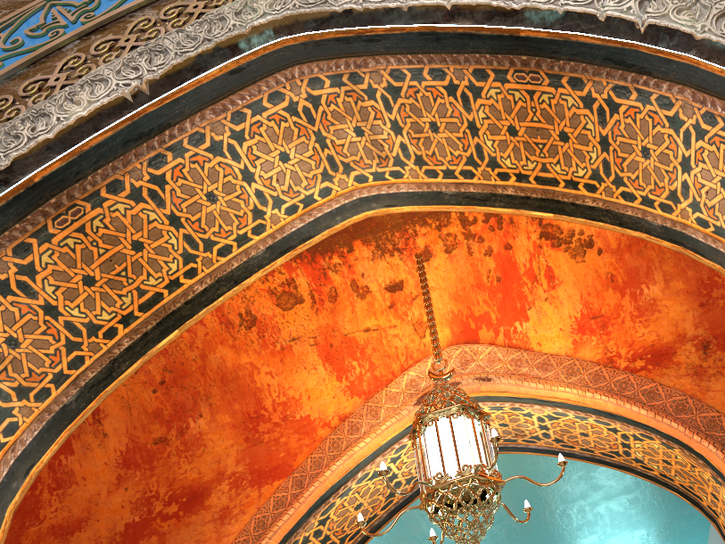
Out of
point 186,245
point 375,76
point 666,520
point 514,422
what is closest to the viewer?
point 375,76

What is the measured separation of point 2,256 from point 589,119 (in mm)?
2475

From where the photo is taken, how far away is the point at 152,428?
6.31 m

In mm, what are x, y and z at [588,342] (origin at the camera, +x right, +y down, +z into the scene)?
(1727, 539, 5630)

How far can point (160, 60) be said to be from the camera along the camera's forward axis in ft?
11.3

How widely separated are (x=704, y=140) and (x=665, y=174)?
33cm

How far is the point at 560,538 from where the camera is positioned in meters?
8.62

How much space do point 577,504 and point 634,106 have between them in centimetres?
602

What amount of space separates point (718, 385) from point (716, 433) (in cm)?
40

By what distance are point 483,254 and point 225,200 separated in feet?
7.97

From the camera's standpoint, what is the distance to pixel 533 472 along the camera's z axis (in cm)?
717

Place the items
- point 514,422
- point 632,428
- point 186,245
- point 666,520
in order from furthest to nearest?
point 666,520 > point 514,422 > point 632,428 > point 186,245

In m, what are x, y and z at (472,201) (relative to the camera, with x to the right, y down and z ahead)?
(0.57, -0.38, 4.03)

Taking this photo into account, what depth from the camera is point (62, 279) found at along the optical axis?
3.69 metres

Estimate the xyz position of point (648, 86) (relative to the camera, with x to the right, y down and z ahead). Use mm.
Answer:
(1103, -740, 2885)

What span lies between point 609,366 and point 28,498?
4.57 meters

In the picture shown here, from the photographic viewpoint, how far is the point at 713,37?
2.52 meters

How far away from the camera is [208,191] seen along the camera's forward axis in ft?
12.6

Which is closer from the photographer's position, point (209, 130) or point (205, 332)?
point (209, 130)

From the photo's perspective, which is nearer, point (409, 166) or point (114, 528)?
point (409, 166)

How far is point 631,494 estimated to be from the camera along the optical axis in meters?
7.95

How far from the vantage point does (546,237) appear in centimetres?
568

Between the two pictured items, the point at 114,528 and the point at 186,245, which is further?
the point at 114,528
